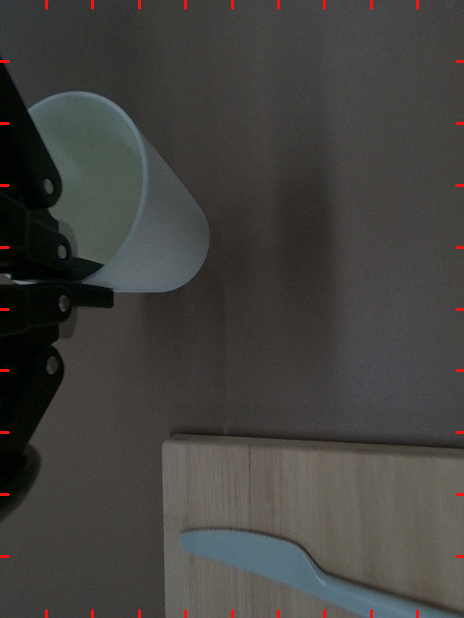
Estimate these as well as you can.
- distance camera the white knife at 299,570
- 197 mm
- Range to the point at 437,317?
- 194 mm
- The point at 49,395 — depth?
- 108 mm
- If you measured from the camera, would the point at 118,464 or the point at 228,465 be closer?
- The point at 228,465
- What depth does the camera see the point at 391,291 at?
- 201 mm
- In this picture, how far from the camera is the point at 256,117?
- 226 mm
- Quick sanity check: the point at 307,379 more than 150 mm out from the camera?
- Yes
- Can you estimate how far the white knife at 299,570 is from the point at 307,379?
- 101 mm
